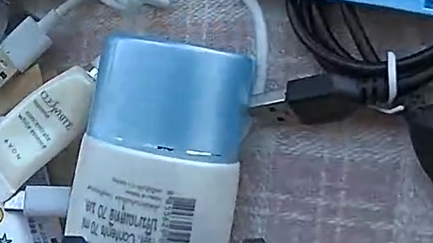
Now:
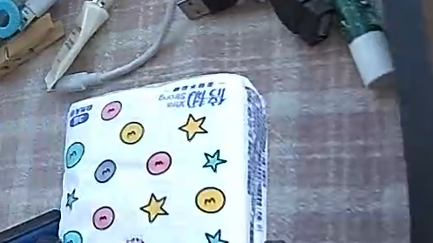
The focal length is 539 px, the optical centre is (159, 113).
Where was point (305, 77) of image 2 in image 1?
out of view
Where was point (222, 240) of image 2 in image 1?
out of view
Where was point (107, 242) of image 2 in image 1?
out of view
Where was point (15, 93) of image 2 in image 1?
out of view
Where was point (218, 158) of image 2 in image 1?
out of view
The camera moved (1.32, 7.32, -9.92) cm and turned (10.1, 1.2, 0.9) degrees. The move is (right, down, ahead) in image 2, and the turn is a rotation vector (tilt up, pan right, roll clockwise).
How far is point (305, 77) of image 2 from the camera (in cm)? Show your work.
In image 1: out of view, so can't triangulate
Depth ~ 21.8 cm
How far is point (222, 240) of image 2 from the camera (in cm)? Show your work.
In image 1: out of view, so can't triangulate
Depth ~ 11.5 cm
